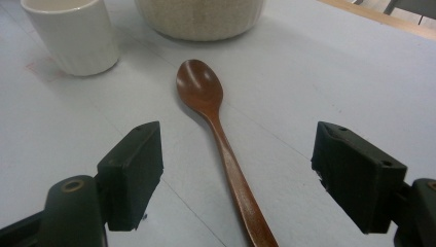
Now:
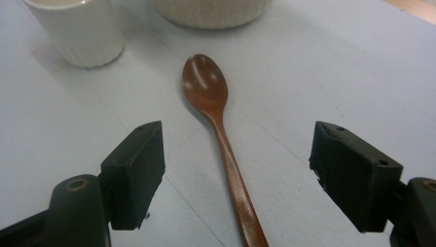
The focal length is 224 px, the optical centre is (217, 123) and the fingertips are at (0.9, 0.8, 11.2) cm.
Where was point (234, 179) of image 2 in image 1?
[233, 176]
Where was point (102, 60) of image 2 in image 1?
[97, 68]
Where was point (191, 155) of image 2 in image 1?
[188, 154]
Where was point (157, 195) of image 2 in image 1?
[154, 195]
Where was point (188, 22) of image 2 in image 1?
[182, 34]
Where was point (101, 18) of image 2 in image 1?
[96, 25]
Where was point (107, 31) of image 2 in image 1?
[102, 39]
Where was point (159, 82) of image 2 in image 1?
[154, 88]
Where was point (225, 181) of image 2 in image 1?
[224, 178]
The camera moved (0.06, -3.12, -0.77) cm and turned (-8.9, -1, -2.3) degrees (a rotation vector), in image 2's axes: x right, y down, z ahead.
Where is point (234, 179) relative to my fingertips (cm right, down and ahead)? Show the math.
In image 1: (233, 176)
Lens distortion: small
Corrected for the turn = (233, 176) rotated by (8.9, 1, 2.3) degrees = (235, 141)
Parallax in y = 141 - 179 = -38 px
Pixels from centre = 141 - 123 = 18 px
Depth = (focal length · move down - pixels from centre · move ahead) / parallax = (224 · (-3.12) - 18 · (-0.77)) / (-38) = (-698.88 - (-13.86)) / (-38) = -685.02 / (-38) = 18.0 cm
Right of the camera = (x - centre x) · depth / focal length = (234 - 217) · 18.0 / 224 = 1.4 cm
Down from the camera = (y - centre y) · depth / focal length = (179 - 123) · 18.0 / 224 = 4.5 cm
From the fingertips = (right, down, depth) - fingertips = (1.4, 4.5, 18.0) - (0.9, 0.8, 11.2) = (0.5, 3.7, 6.8) cm
Would closing now pinch that exact spot? no
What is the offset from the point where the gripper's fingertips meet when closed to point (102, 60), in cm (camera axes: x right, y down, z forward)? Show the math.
In image 1: (97, 68)
Lens distortion: small
Corrected for the turn = (97, 68) rotated by (8.9, 1, 2.3) degrees = (99, 25)
Parallax in y = 25 - 60 = -35 px
Pixels from centre = 25 - 123 = -98 px
Depth = (focal length · move down - pixels from centre · move ahead) / parallax = (224 · (-3.12) - (-98) · (-0.77)) / (-35) = (-698.88 - 75.46) / (-35) = -774.34 / (-35) = 22.1 cm
Right of the camera = (x - centre x) · depth / focal length = (102 - 217) · 22.1 / 224 = -11.3 cm
Down from the camera = (y - centre y) · depth / focal length = (60 - 123) · 22.1 / 224 = -6.2 cm
From the fingertips = (right, down, depth) - fingertips = (-11.3, -6.2, 22.1) - (0.9, 0.8, 11.2) = (-12.2, -7.0, 10.9) cm
Would closing now pinch that exact spot? no
